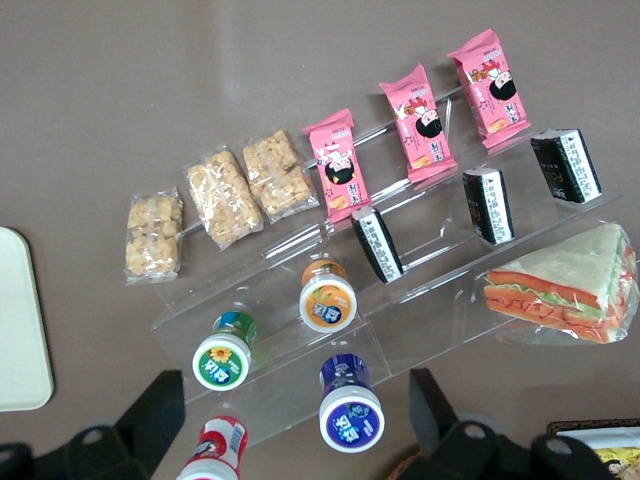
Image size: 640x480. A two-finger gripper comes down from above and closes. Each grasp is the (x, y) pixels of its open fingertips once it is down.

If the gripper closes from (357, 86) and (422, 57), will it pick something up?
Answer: No

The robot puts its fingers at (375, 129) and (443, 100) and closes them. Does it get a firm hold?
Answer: Yes

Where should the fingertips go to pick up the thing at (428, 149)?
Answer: [[380, 144], [451, 126]]

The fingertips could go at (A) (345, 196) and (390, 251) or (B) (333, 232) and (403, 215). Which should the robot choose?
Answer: B

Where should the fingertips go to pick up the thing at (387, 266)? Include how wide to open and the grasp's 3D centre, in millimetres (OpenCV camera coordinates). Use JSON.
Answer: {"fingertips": [[352, 251], [397, 233]], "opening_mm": 51, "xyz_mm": [54, 2, 413]}

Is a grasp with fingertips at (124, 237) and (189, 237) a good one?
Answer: Yes

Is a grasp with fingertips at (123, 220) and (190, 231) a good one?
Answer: Yes

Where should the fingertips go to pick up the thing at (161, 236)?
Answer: [[123, 238], [190, 237]]

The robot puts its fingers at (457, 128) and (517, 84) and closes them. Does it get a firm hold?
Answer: Yes

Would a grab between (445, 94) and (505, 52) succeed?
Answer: Yes

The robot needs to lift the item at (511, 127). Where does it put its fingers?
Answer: [[456, 123], [514, 79]]

